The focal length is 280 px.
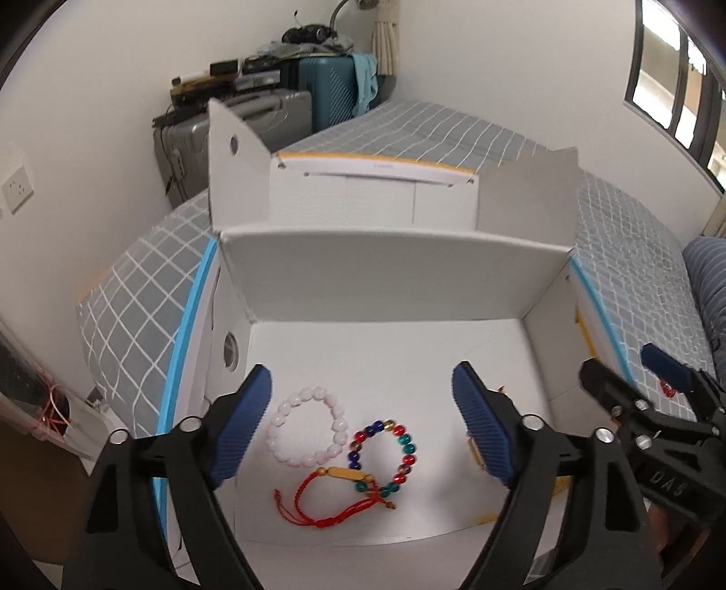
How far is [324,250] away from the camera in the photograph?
0.209 m

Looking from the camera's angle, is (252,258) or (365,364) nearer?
(252,258)

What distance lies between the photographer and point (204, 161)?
50.8 centimetres

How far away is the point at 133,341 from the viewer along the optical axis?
0.244 meters

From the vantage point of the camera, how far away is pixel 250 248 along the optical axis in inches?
7.82

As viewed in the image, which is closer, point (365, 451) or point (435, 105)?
point (365, 451)

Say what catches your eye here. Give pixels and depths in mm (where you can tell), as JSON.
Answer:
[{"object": "open white box", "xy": [394, 253], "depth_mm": 217}, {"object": "red cord bracelet", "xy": [336, 494]}, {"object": "pale pink bead bracelet", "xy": [308, 427]}, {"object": "multicoloured bead bracelet", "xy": [386, 454]}]

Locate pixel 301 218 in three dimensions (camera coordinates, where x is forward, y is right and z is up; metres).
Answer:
(0.396, -0.089, 0.119)

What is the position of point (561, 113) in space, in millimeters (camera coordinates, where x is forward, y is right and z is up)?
(685, 775, 714)

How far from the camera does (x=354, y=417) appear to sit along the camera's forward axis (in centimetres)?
22.9

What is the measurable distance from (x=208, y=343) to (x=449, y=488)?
0.738 feet

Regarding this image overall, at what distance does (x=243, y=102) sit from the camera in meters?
0.556

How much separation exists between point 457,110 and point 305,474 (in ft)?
4.067

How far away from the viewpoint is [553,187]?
0.244 metres

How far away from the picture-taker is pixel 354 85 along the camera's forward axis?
0.781 meters

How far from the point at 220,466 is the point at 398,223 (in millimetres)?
402

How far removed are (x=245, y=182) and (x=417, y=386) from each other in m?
0.267
